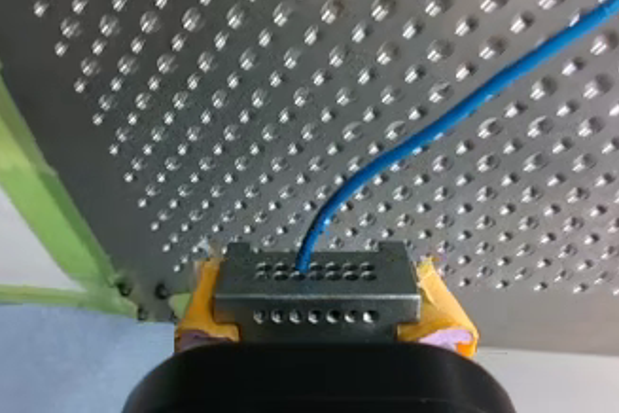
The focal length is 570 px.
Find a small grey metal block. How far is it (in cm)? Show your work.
Position in the image: (343, 304)
Edges: (216, 292), (417, 292)
Apparent size = 417 - 216 = 201 px
True size: about 3.9 cm
Depth = focal length * true size / apparent size = 570 * 3.9 / 201 = 11.1 cm
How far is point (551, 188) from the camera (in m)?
0.272
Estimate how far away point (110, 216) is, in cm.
35.7
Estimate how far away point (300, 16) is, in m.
0.235
